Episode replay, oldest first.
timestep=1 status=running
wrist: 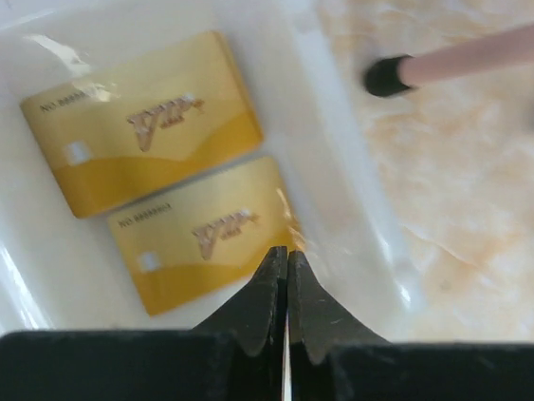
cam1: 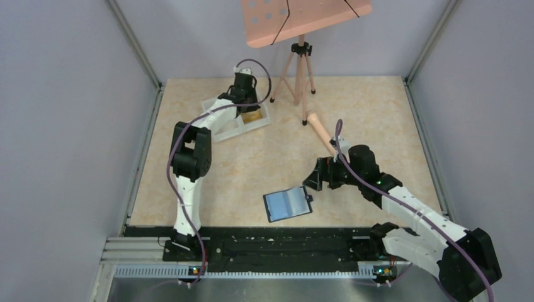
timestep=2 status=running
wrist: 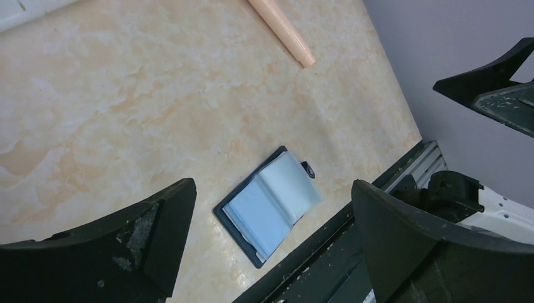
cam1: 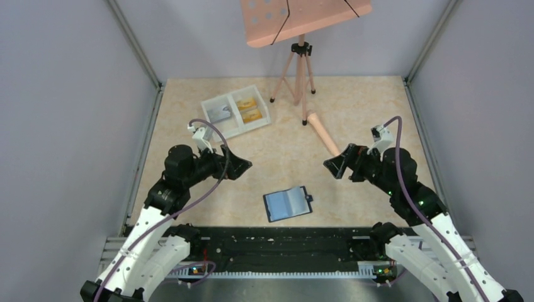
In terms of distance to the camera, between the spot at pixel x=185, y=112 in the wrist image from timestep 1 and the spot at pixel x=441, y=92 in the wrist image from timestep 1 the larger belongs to the spot at pixel x=441, y=92 in the wrist image from timestep 1.
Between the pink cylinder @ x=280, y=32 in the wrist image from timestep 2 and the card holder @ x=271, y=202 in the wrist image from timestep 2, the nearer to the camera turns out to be the card holder.
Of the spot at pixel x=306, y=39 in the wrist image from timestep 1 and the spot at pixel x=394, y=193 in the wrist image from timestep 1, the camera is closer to the spot at pixel x=306, y=39 in the wrist image from timestep 1.
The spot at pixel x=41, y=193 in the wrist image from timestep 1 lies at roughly 156 mm from the camera.
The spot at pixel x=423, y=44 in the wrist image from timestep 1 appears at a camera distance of 222 mm.
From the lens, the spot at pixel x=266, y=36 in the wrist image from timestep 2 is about 480 mm away.
